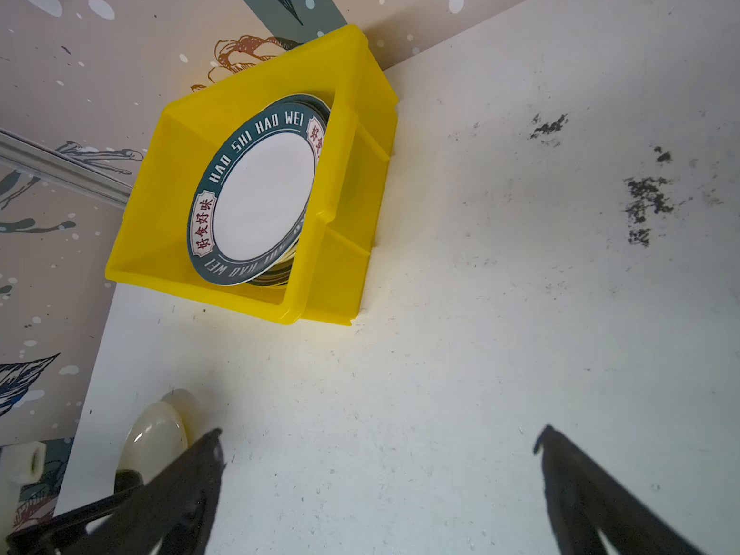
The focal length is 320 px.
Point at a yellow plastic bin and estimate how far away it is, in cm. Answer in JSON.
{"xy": [154, 256], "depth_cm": 45.3}
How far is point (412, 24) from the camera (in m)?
0.36
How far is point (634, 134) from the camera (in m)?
0.23
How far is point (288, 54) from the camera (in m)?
0.32
